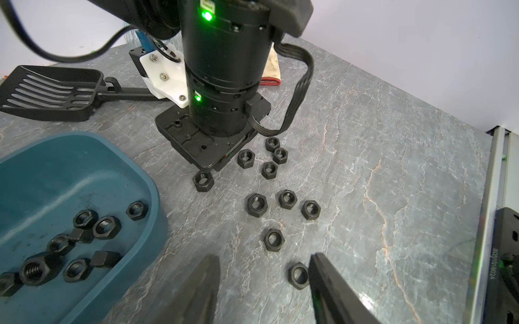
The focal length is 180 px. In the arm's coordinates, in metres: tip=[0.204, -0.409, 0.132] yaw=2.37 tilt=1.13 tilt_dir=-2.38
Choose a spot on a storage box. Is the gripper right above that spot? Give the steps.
Storage box: at (55, 174)
Spot straight below the gripper: (251, 285)
Gap right in the picture ≈ -0.222 m
Gap up in the picture ≈ 0.094 m
Picture right, in the arm's axes = (cos(yaw), sin(yaw)) = (cos(2.37), sin(2.37)) = (-0.717, 0.697)
Picture up, in the arm's axes = (-sin(yaw), cos(yaw)) = (-0.697, -0.717)
Move = gap right × picture right + gap up × picture up = -0.222 × (-0.717, 0.697) + 0.094 × (-0.697, -0.717) = (0.094, -0.222) m
New position = tip + move = (0.204, -0.409) + (0.094, -0.222) = (0.298, -0.631) m
Length of the move = √(0.094² + (-0.222)²) = 0.241 m
Lined up (within 0.02 m)? 0.241 ≥ 0.02, so no
